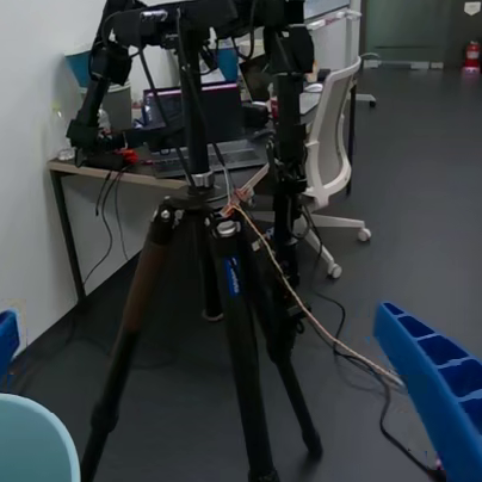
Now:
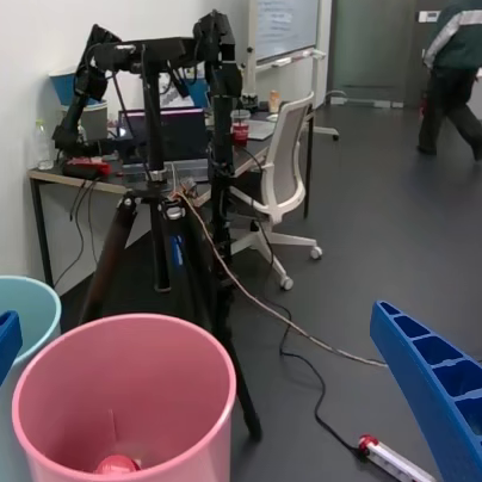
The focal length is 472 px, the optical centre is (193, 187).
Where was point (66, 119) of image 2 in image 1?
[83, 110]
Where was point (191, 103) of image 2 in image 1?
[222, 76]
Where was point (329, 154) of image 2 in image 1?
[367, 123]
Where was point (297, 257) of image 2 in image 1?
[343, 239]
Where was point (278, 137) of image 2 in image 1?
[323, 111]
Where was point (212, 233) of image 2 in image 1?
[275, 249]
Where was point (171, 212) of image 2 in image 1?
[222, 228]
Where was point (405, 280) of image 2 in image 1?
[467, 264]
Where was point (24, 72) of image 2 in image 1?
[36, 52]
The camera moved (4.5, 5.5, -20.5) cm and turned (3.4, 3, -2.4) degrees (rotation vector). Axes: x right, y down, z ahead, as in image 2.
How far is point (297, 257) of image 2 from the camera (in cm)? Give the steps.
In image 1: (343, 239)
Lens distortion: small
Corrected for the turn = (343, 239) rotated by (-3.4, -3, 2.4) degrees = (315, 272)
Disparity in x = 315 − 297 = 18 px
Pixels from centre = 315 − 193 = 122 px
Depth = (focal length × move right − pixels from centre × move ahead) / disparity = (472 × 4.5 − 122 × (-20.5)) / 18 = (2124 − (-2501)) / 18 = 4625 / 18 = 256.9 cm
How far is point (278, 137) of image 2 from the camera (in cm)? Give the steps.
In image 1: (323, 111)
Lens distortion: small
Corrected for the turn = (323, 111) rotated by (-3.4, -3, 2.4) degrees = (298, 145)
Disparity in x = 298 − 278 = 20 px
Pixels from centre = 298 − 193 = 105 px
Depth = (focal length × move right − pixels from centre × move ahead) / disparity = (472 × 4.5 − 105 × (-20.5)) / 20 = (2124 − (-2152.5)) / 20 = 4276.5 / 20 = 213.8 cm
